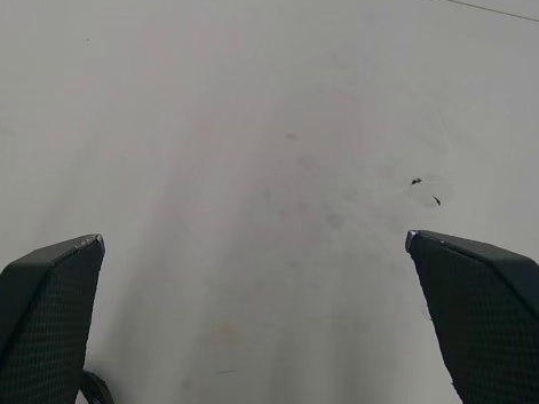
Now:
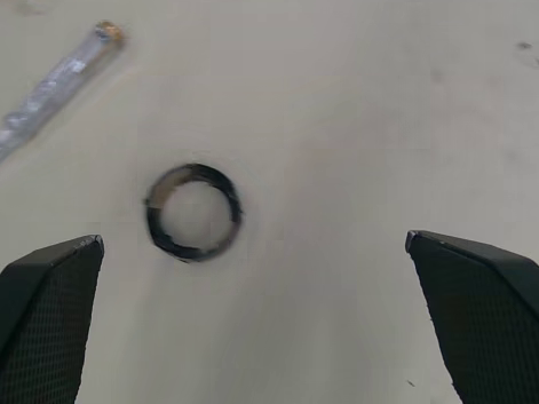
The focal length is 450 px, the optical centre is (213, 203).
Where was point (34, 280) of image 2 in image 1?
on the gripper
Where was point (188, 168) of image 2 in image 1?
hidden
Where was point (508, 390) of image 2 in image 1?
on the gripper
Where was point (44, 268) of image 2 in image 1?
on the gripper
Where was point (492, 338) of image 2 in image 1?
on the gripper
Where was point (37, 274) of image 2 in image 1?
on the gripper
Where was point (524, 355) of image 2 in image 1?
on the gripper
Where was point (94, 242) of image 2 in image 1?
on the gripper
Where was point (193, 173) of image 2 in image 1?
hidden
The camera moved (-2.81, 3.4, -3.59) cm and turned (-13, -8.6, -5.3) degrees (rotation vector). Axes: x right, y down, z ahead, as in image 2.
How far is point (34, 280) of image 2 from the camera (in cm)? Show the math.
In image 1: it moves with the camera, so can't triangulate
Depth by eye: about 7.1 cm
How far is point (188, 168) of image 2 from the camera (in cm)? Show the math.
In image 1: hidden, so can't triangulate
Depth by eye: about 20.9 cm
